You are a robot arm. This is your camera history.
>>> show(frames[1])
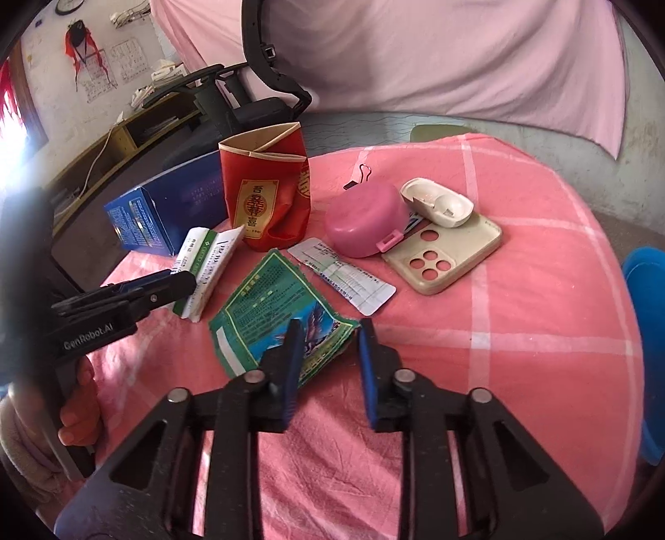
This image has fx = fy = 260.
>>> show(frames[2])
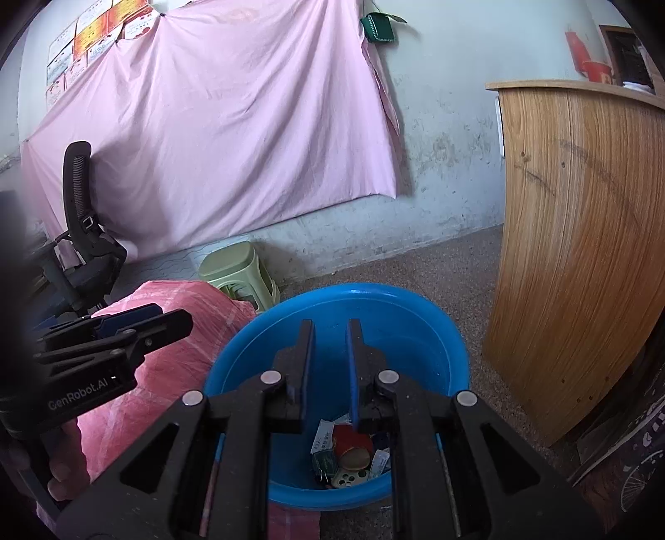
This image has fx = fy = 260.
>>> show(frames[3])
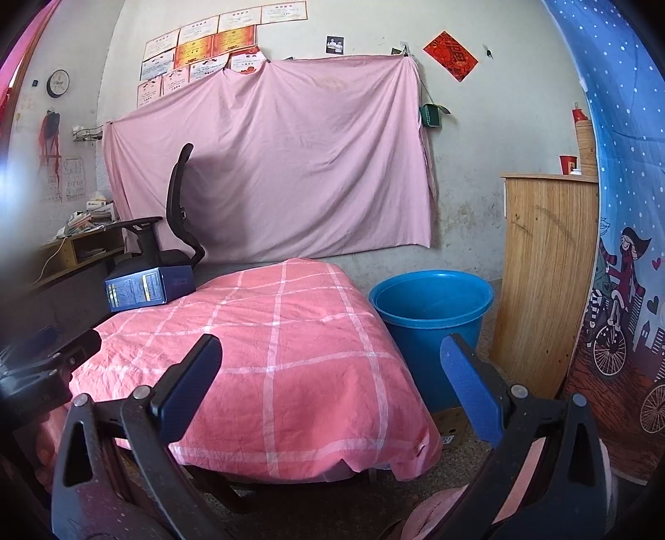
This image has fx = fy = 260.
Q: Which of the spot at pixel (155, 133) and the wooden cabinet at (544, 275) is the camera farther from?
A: The spot at pixel (155, 133)
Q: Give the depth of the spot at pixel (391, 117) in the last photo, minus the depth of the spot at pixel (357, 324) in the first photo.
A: 1048 mm
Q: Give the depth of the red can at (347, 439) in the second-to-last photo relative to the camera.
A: ~325 mm
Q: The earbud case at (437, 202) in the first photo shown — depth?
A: ~160 mm
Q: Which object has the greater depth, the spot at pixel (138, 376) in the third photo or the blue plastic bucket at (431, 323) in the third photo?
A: The blue plastic bucket at (431, 323) in the third photo
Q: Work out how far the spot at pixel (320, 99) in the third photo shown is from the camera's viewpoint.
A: ~1124 mm
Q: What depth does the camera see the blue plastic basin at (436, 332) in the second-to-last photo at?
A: ~229 mm
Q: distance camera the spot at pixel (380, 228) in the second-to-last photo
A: ~1150 mm
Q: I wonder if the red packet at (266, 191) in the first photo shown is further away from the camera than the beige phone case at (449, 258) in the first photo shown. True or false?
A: True
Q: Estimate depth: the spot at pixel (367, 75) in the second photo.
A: ~750 mm
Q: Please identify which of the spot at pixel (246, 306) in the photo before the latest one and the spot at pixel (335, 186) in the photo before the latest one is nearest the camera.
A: The spot at pixel (246, 306) in the photo before the latest one
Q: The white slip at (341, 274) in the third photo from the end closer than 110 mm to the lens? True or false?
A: False
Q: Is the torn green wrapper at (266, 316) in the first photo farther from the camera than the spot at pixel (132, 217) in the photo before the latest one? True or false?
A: False
